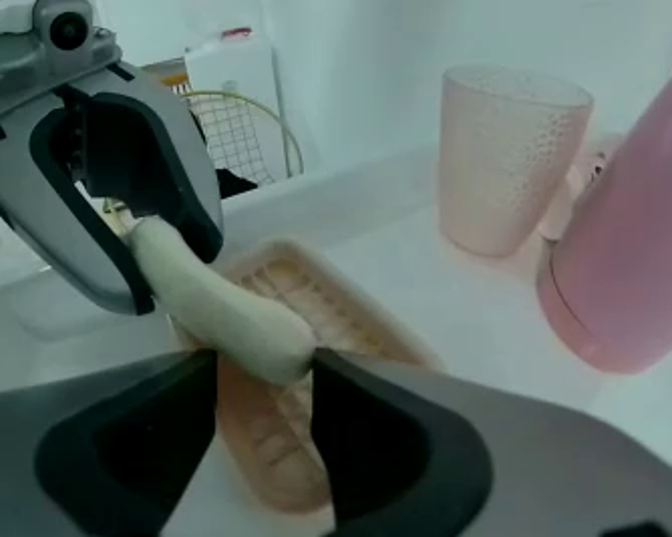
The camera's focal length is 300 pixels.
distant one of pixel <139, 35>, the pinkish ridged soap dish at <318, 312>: pixel <139, 35>
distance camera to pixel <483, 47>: 29.3 centimeters
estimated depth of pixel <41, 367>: 12.3 centimeters
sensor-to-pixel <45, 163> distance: 7.3 centimeters
